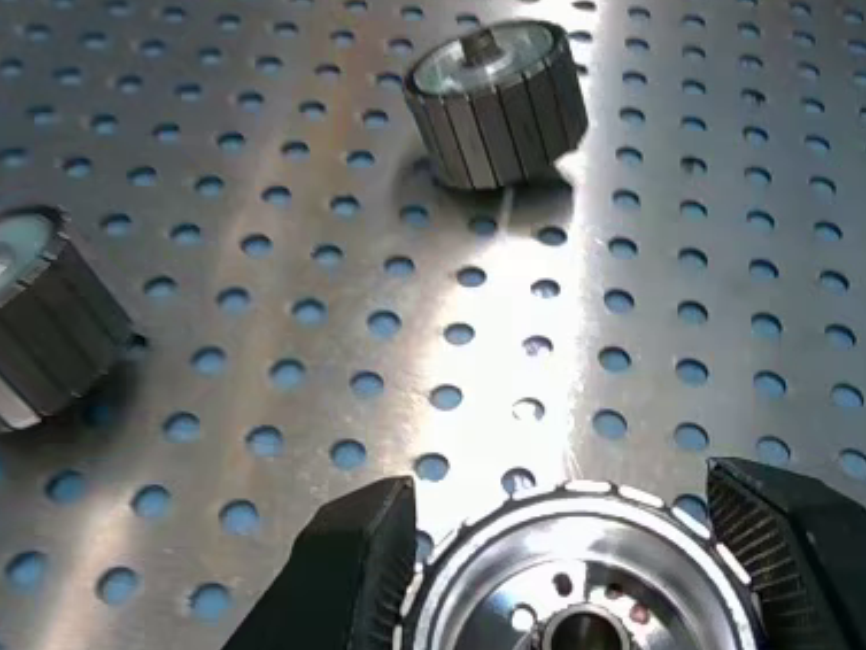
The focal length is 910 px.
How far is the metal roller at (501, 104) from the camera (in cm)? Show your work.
Actual size ≈ 3.8 cm
Edges: (422, 131), (576, 79)
Size in pixels = √((576 − 422)² + (131 − 79)²) = 163 px
Depth = focal length × actual size ÷ size in pixels = 910 × 3.8 ÷ 163 = 21.2 cm
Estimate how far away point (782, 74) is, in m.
0.26
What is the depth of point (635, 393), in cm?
18.8
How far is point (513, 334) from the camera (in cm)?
19.5
